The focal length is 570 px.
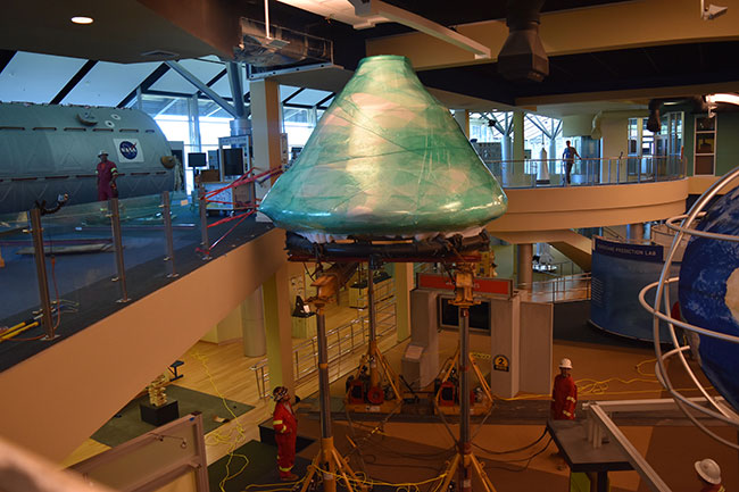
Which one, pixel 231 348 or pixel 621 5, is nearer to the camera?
pixel 621 5

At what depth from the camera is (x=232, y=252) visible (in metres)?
7.64

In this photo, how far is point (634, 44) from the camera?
368 inches

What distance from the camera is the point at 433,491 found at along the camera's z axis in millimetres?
7914

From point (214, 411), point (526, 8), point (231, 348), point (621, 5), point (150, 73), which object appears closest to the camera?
point (526, 8)

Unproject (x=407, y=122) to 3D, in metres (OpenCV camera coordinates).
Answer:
(0.47, -1.52, 7.02)

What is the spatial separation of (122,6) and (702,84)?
15.8 metres

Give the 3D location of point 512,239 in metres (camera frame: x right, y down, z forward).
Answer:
(4.04, -0.19, 16.17)

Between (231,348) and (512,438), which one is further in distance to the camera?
(231,348)

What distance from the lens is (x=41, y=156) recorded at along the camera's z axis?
10.2 metres

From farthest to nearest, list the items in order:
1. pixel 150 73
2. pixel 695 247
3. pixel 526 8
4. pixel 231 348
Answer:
pixel 150 73
pixel 231 348
pixel 526 8
pixel 695 247

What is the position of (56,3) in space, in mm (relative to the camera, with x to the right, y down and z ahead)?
(-2567, -1985, 4684)

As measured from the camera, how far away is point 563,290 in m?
19.4

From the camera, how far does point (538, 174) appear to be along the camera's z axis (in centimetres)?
1525

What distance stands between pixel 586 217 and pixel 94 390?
13992 millimetres

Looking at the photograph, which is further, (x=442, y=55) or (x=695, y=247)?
(x=442, y=55)

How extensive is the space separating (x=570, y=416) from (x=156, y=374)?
6262mm

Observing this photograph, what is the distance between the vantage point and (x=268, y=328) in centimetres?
1076

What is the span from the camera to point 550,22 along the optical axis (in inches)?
381

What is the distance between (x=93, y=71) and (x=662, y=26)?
15.7 m

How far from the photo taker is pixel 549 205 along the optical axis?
15203 mm

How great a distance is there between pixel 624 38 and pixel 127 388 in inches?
351

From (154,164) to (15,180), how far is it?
379 centimetres
